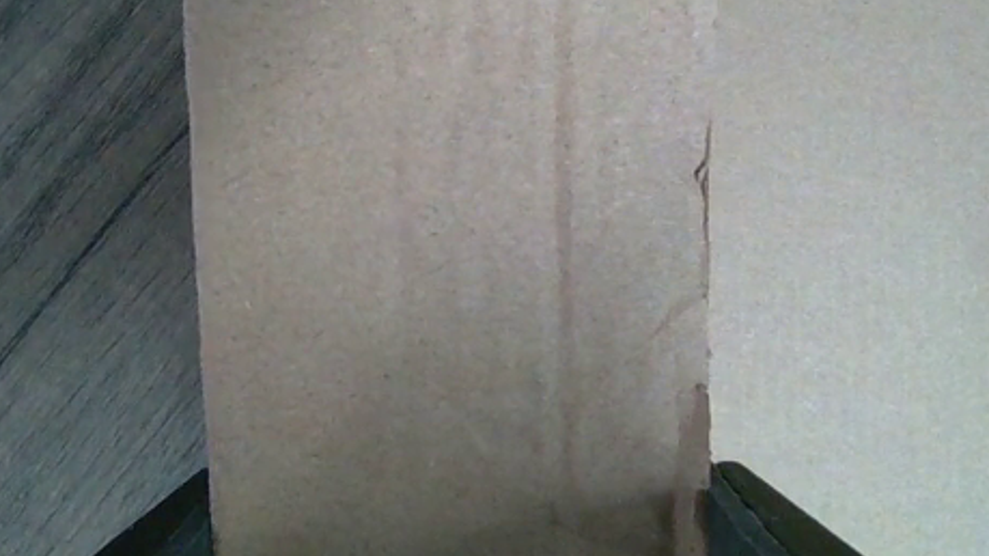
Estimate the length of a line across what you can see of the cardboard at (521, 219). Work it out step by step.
Physical span ≈ 4.5 cm
Opposite edges: (196, 218), (702, 221)
Span in the image = √((702 − 196)² + (221 − 218)²) = 506 px
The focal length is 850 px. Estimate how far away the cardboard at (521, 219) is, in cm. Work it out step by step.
Distance from the camera = focal length × physical span / span in the image = 850 × 4.5 / 506 = 7.6 cm
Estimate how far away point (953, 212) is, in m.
0.171
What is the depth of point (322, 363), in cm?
7.4
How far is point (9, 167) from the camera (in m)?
0.158
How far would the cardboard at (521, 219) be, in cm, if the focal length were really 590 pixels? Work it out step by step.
Distance from the camera = focal length × physical span / span in the image = 590 × 4.5 / 506 = 5.2 cm
